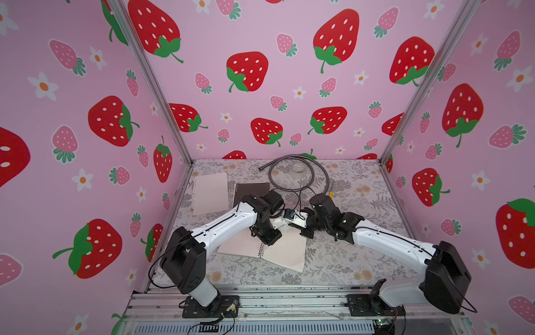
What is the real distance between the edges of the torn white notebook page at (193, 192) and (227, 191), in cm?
18.0
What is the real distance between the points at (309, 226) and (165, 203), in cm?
74.6
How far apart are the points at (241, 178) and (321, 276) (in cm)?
64.1
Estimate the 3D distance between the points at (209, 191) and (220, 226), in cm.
64.0
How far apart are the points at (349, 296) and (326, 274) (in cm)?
11.0
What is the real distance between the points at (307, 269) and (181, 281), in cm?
54.3
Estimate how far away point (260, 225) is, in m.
0.673
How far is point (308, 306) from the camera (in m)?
0.767
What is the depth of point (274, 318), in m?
0.736
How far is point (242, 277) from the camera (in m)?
0.825
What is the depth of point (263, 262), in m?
0.861
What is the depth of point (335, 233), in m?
0.600
